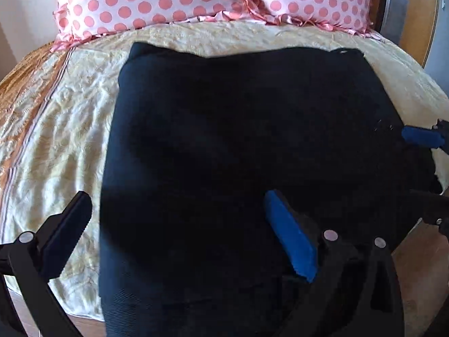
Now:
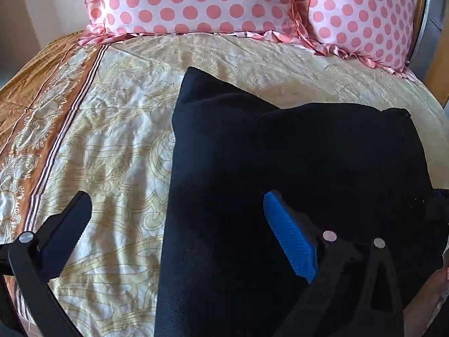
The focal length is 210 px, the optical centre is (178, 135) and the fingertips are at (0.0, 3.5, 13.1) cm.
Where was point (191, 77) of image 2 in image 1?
[136, 45]
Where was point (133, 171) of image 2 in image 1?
[92, 132]
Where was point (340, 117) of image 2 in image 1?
[281, 62]
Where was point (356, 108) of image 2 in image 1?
[298, 50]
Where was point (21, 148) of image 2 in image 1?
[3, 137]
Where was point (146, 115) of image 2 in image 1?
[104, 91]
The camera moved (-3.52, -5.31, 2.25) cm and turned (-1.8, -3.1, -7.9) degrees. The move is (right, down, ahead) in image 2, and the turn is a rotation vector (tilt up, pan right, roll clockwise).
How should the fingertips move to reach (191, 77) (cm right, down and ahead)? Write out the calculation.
Match in image 1: (136, 45)
Lens distortion: too large to triangulate
Depth by eye ≈ 19.0 cm
Right of the camera ≈ 1.2 cm
Down from the camera ≈ -5.4 cm
From the fingertips = (right, down, depth) - fingertips = (1.2, -5.4, 19.0) - (0.0, 3.5, 13.1) = (1.2, -8.9, 5.9) cm
Between the fingers? no
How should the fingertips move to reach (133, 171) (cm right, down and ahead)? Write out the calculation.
Match in image 1: (92, 132)
Lens distortion: small
Without the rotation = (92, 132) rotated by (1.8, 3.1, 7.9) degrees = (106, 115)
Parallax in y = 115 - 171 = -56 px
Pixels from centre = 115 - 135 = -20 px
Depth = (focal length · move down - pixels from centre · move ahead) / parallax = (210 · (-5.31) - (-20) · 2.25) / (-56) = (-1115.1 - (-45)) / (-56) = -1070.1 / (-56) = 19.1 cm
Right of the camera ≈ -4.3 cm
Down from the camera ≈ 3.5 cm
From the fingertips = (right, down, depth) - fingertips = (-4.3, 3.5, 19.1) - (0.0, 3.5, 13.1) = (-4.3, 0.0, 6.0) cm
Between the fingers? no
